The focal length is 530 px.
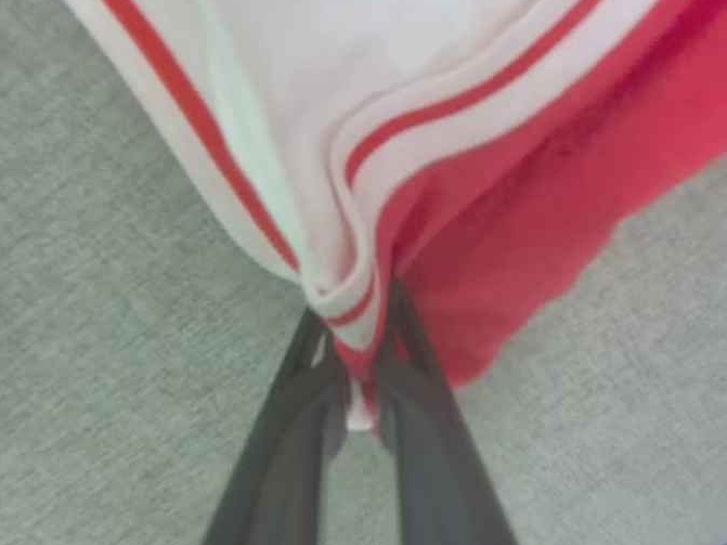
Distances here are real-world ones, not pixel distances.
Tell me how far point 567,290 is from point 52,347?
0.106 m

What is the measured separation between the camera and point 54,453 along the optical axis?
0.376 ft

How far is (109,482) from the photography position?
11.8cm

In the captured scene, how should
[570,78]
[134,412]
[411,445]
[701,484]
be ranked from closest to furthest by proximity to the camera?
[411,445] → [570,78] → [134,412] → [701,484]

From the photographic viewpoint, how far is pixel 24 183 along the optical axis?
0.096m

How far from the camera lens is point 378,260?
9.6cm

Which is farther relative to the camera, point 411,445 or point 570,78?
point 570,78

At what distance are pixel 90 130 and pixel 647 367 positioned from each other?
128mm

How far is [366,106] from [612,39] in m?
0.045

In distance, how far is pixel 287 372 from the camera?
83 mm

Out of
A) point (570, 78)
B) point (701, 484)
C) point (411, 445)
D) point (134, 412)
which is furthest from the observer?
point (701, 484)

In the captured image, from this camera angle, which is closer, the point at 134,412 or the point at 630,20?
the point at 630,20

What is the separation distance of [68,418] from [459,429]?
86mm

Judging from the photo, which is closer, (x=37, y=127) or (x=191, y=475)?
(x=37, y=127)

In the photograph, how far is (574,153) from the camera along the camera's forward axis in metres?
0.099

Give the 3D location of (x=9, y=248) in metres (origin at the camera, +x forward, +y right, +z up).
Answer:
(0.099, -0.065, 0.004)

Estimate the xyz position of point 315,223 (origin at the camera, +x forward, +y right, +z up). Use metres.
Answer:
(0.093, -0.008, 0.009)

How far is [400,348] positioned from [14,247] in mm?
74

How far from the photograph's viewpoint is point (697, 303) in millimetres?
117

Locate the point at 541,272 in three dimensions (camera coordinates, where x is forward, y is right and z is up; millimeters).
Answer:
(106, 36, 0)

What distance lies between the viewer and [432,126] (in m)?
0.093

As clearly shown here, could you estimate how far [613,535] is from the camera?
147mm

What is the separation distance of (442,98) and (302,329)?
0.048 m
